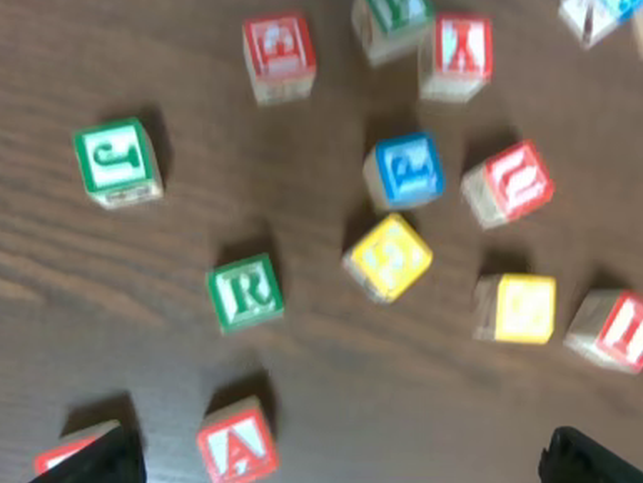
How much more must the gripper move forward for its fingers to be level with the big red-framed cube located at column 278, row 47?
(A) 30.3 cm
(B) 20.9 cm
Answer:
(B) 20.9 cm
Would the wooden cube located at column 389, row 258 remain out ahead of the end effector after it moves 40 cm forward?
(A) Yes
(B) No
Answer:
(B) No
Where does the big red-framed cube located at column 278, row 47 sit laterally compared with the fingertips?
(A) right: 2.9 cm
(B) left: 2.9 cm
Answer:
(B) left: 2.9 cm
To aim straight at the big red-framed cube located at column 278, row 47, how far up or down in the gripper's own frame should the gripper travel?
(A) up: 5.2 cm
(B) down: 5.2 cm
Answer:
(A) up: 5.2 cm
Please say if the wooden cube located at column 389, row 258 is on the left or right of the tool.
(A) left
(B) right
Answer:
(B) right
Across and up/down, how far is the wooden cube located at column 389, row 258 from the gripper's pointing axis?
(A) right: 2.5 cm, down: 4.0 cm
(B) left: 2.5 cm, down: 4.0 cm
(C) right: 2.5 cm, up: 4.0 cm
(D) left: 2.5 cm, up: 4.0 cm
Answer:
(A) right: 2.5 cm, down: 4.0 cm
